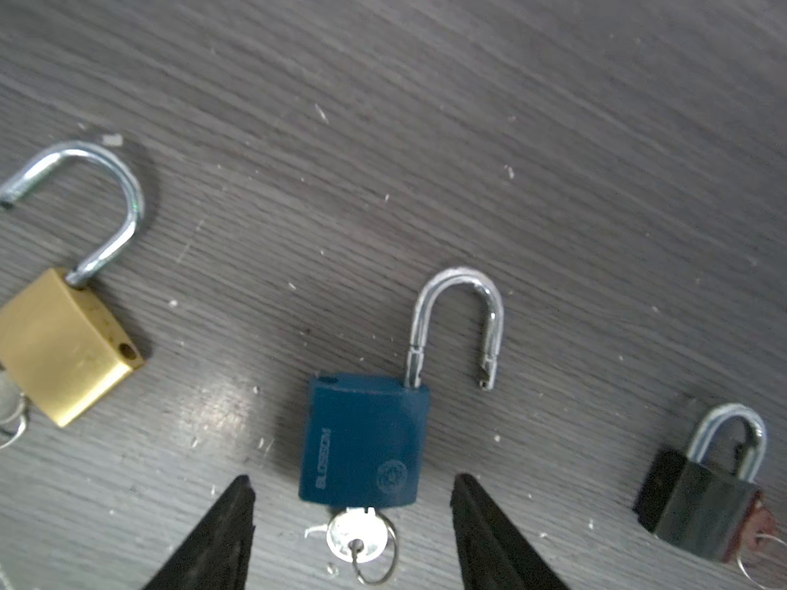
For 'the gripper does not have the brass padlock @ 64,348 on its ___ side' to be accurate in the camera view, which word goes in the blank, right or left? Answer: right
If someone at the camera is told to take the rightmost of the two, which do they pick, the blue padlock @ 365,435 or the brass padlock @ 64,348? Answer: the blue padlock
